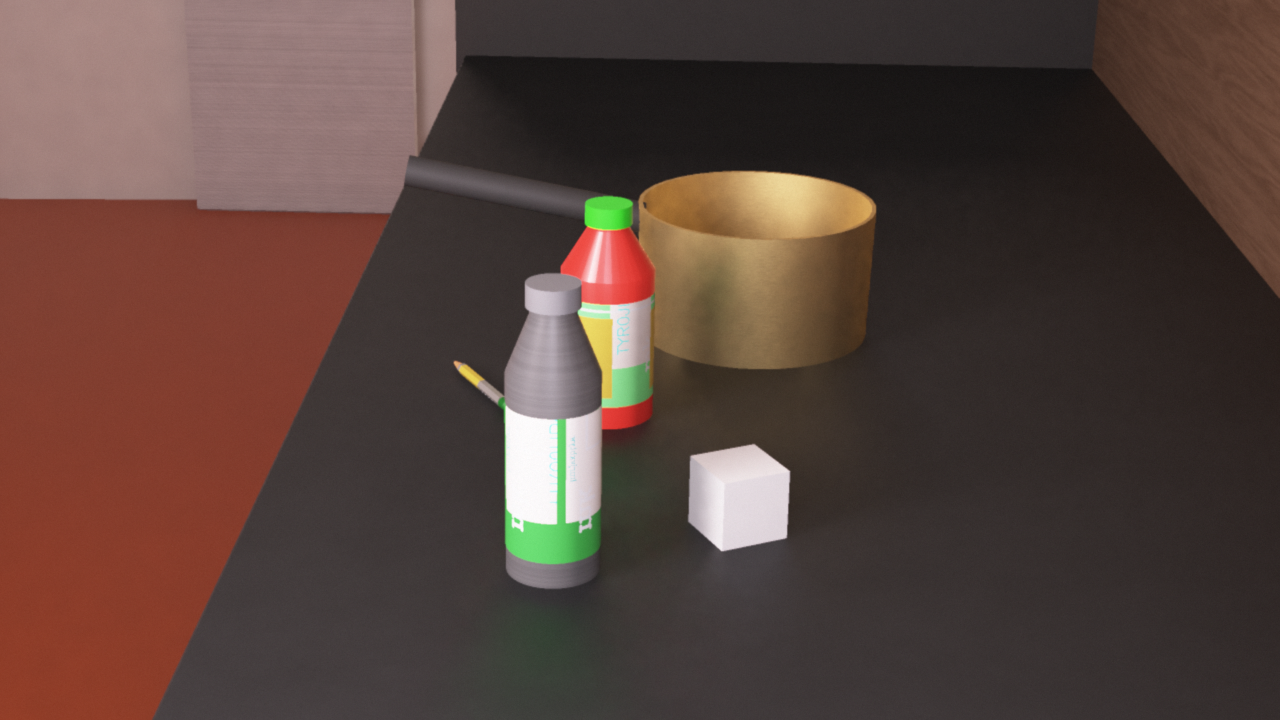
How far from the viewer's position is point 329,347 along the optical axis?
1432 mm

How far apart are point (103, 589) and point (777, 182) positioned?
1287 mm

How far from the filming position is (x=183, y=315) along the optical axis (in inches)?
133.54

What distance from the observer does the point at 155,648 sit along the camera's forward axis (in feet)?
7.69

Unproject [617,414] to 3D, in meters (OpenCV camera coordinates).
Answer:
(-0.014, 0.035, 1.300)

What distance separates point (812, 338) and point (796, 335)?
13 millimetres

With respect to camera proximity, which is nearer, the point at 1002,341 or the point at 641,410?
the point at 641,410

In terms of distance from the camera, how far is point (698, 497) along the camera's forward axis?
3.806ft

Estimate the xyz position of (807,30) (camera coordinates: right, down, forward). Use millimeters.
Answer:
(189, -373, 2289)

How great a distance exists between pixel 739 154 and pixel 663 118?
151 millimetres

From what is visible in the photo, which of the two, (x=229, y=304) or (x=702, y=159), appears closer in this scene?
(x=702, y=159)

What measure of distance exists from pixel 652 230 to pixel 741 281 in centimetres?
7.8

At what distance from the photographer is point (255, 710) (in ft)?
3.20

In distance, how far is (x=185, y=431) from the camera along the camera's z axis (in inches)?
115.59

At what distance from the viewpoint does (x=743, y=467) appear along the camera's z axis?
3.766ft

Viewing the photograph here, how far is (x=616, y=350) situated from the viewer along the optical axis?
1.28m

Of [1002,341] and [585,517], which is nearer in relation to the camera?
[585,517]
